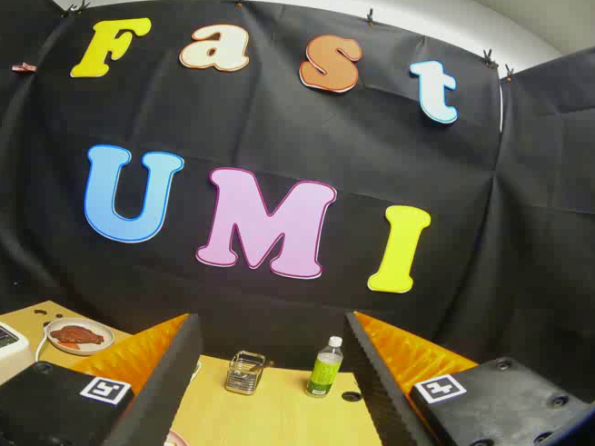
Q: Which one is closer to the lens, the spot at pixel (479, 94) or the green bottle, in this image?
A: green bottle
